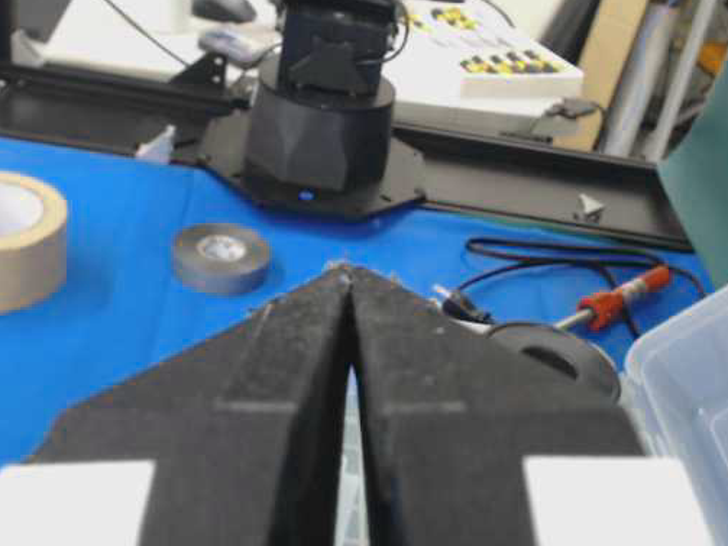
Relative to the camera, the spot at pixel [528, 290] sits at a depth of 703 millimeters.
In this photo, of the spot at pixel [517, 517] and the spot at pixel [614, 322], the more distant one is the spot at pixel [614, 322].
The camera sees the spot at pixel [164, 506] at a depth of 78 millimeters.
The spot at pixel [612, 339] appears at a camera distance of 661 millimeters.
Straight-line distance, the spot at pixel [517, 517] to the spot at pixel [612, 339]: 606 millimeters.
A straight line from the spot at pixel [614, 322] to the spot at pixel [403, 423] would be 615 millimeters long.
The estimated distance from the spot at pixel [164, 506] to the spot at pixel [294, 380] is 28 millimeters.
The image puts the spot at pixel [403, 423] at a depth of 87 millimeters.
